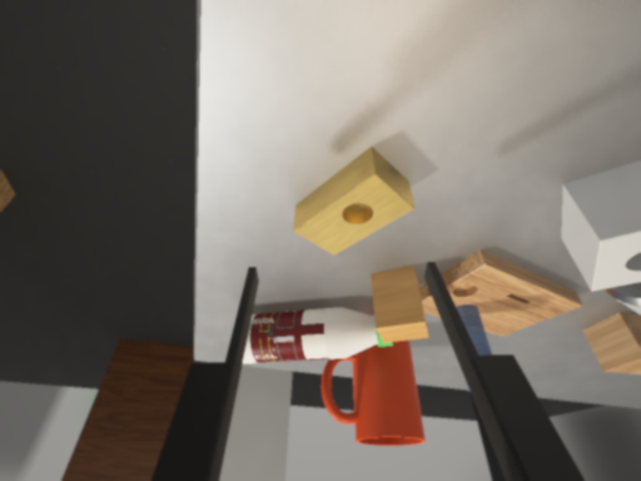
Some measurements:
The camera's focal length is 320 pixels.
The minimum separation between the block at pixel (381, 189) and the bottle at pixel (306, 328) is 4.0 inches.
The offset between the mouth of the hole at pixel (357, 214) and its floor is 0.4 inches.
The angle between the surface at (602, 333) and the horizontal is 90°.
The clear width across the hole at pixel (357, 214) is 0.7 inches.
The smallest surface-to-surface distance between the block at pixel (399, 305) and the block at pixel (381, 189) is 2.6 inches.
